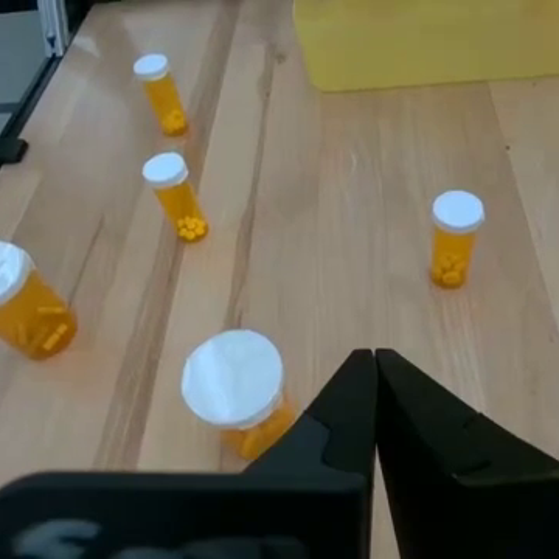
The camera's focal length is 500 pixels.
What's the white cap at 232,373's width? Approx. 44 millimetres
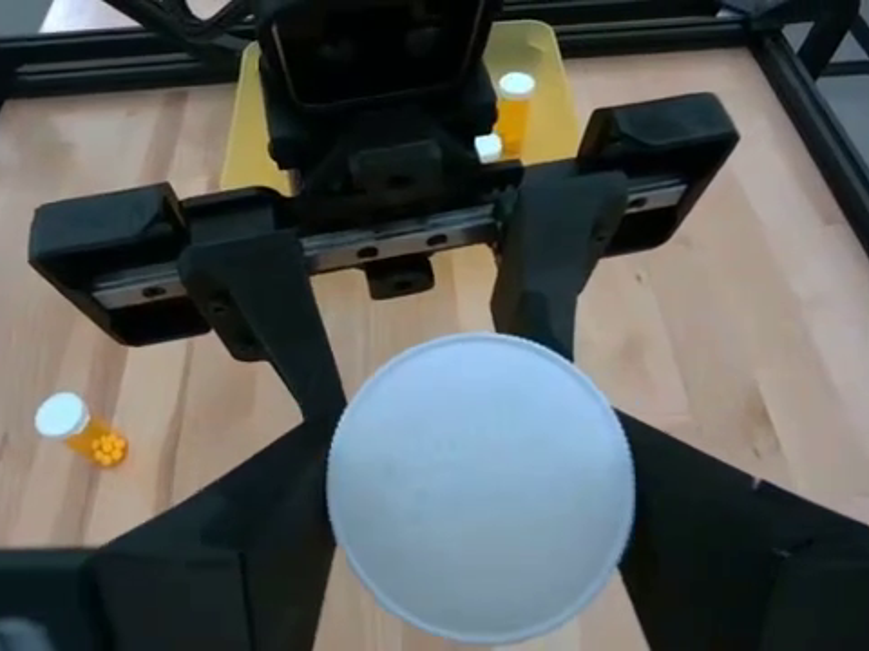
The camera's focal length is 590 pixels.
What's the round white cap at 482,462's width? Approx. 44 millimetres
